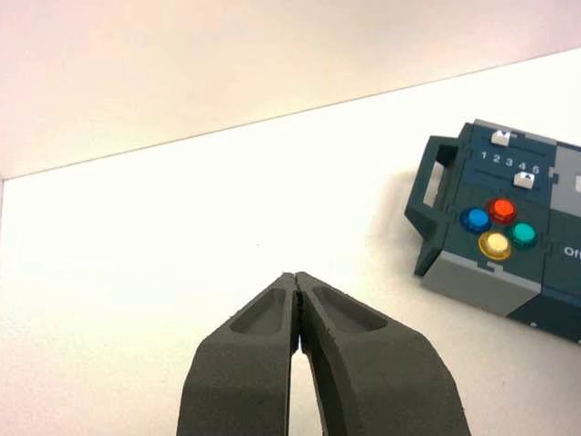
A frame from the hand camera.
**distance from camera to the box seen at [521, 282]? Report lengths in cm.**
41.3

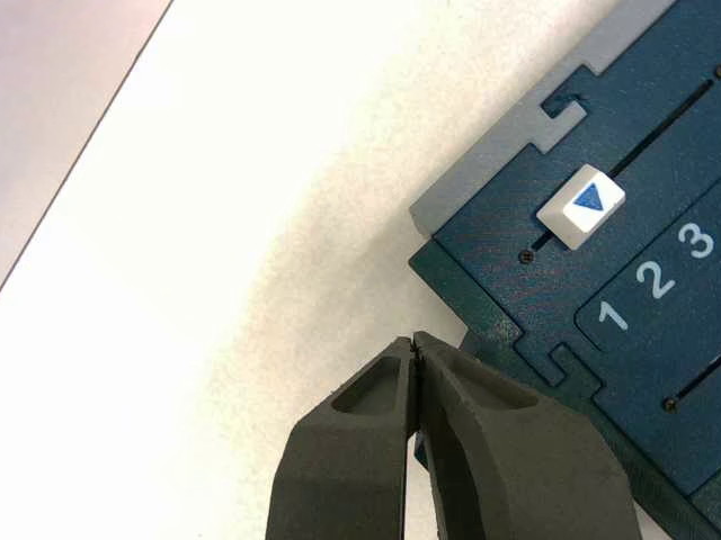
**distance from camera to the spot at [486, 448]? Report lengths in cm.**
7.6

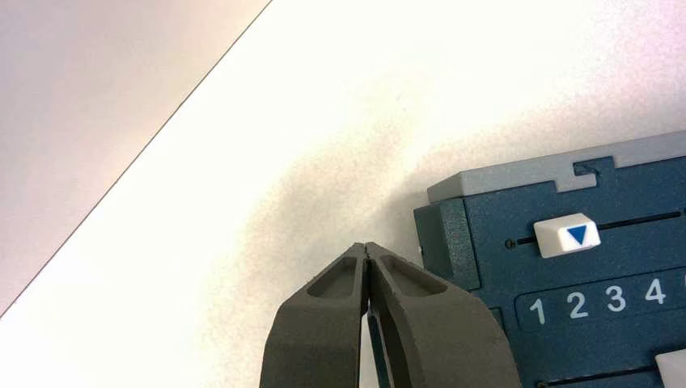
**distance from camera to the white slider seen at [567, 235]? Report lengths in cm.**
13.4

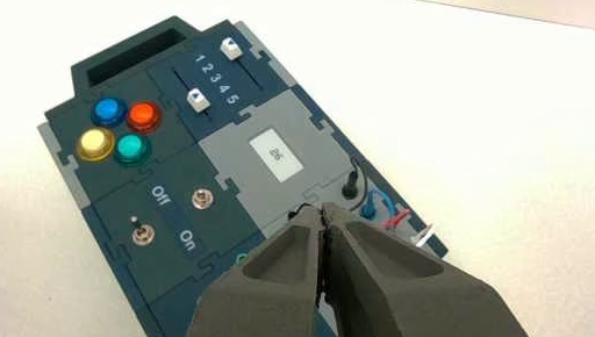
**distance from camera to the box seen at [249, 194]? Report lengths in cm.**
41.0

